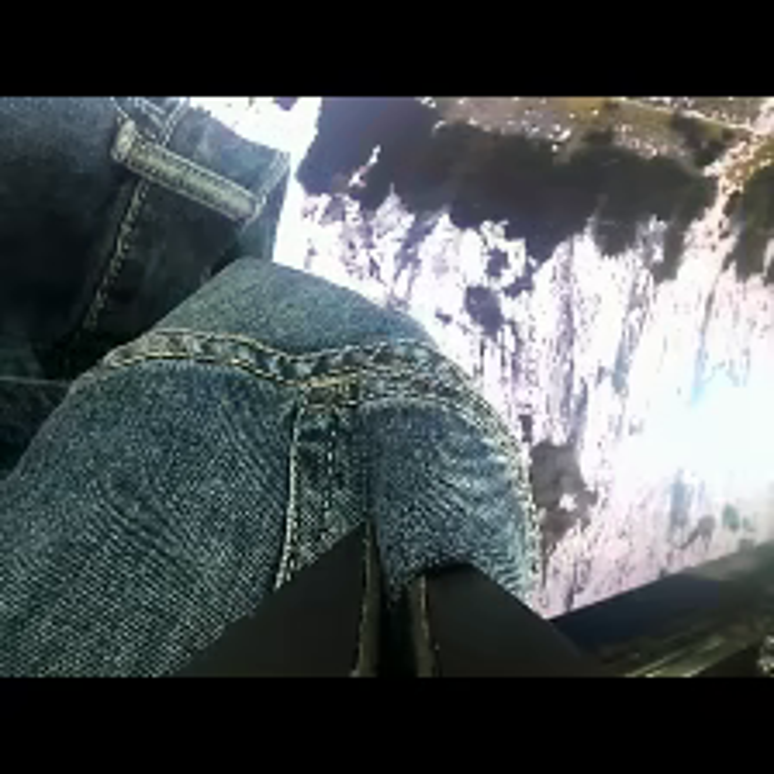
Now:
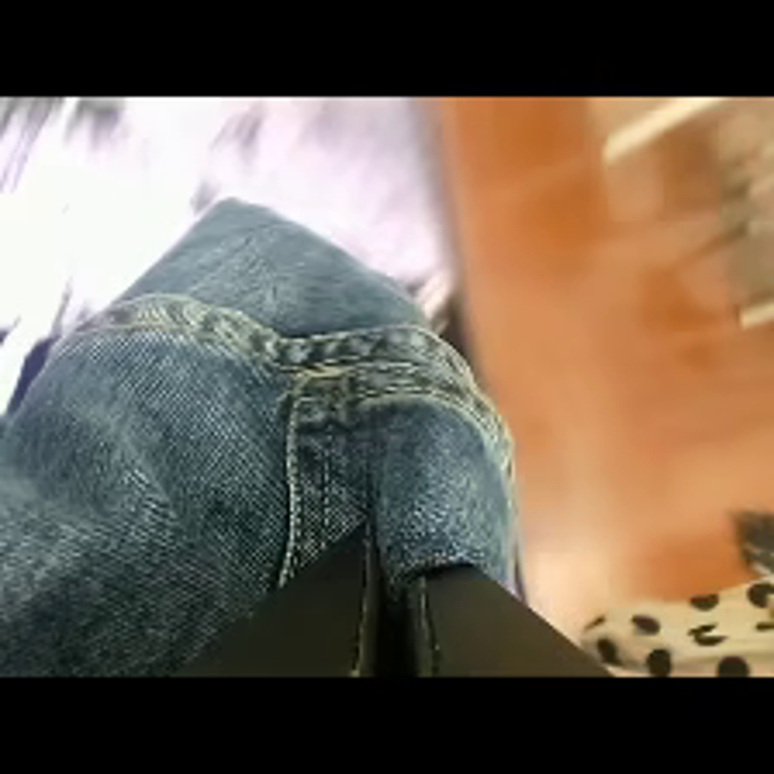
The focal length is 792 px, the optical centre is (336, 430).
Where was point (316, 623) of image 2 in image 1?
on the gripper
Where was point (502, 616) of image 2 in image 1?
on the gripper
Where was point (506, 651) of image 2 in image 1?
on the gripper
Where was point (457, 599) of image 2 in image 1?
on the gripper
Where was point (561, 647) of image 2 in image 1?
on the gripper
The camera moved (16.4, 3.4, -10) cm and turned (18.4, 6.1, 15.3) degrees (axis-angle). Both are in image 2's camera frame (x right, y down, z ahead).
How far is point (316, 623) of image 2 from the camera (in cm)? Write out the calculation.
Same point in image 1: it moves with the camera, so can't triangulate
Estimated depth ≈ 11.7 cm
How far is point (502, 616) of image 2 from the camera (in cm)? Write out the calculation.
Same point in image 1: it moves with the camera, so can't triangulate
Estimated depth ≈ 11.8 cm
